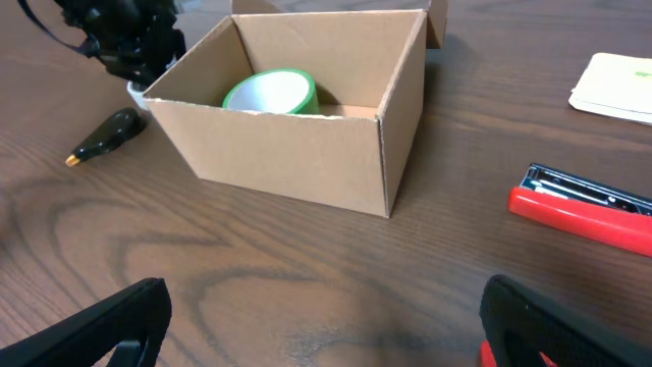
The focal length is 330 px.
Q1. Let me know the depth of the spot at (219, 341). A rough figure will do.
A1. 22 centimeters.

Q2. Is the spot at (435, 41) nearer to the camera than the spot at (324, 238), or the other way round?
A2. The spot at (324, 238).

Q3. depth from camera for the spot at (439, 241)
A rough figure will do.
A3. 24 centimeters.

